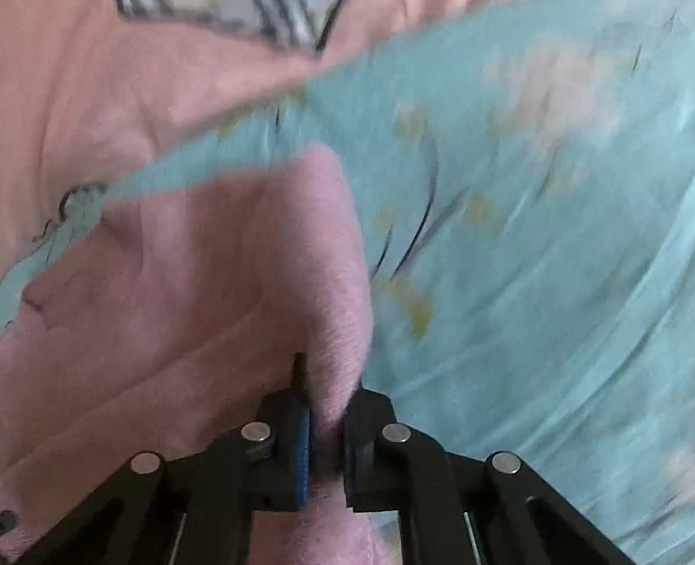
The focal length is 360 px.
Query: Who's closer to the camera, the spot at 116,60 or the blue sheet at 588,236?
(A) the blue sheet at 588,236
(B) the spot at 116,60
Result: (A)
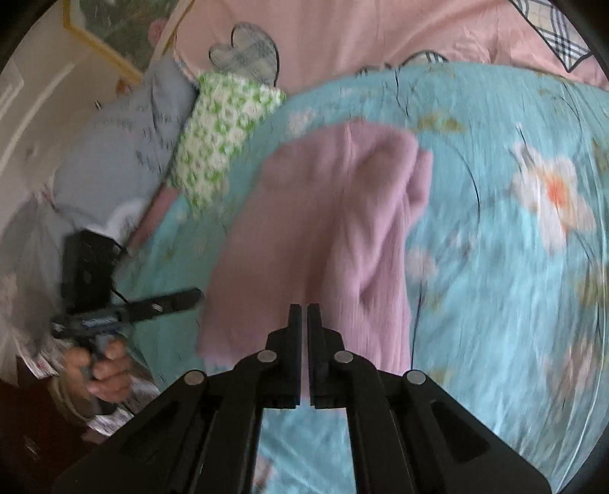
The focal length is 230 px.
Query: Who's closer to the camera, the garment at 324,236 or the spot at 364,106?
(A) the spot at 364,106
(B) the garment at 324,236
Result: (B)
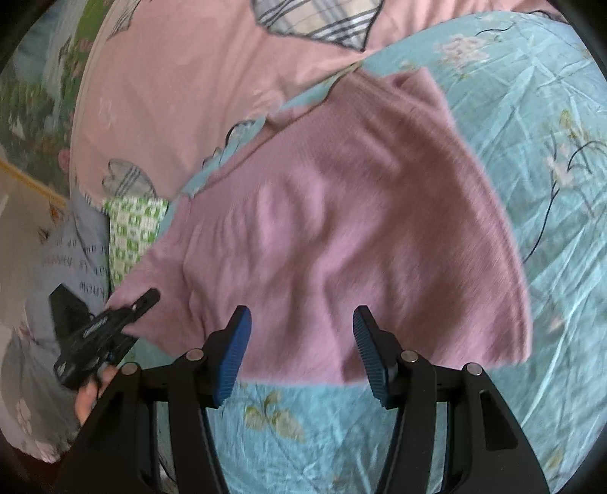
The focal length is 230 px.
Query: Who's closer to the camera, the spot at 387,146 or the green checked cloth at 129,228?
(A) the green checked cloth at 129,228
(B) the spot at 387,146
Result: (B)
